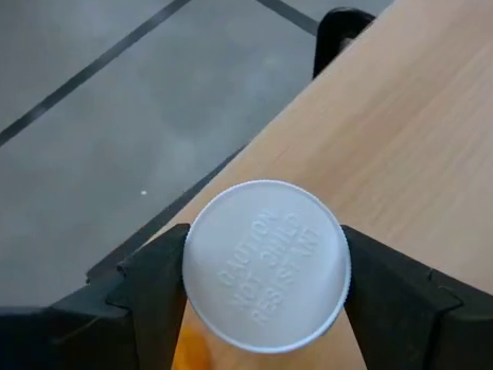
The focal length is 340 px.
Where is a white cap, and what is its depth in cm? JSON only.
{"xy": [266, 266], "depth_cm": 9.2}
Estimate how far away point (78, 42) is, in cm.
177.8
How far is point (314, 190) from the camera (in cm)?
17.5
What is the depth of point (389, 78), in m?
0.196
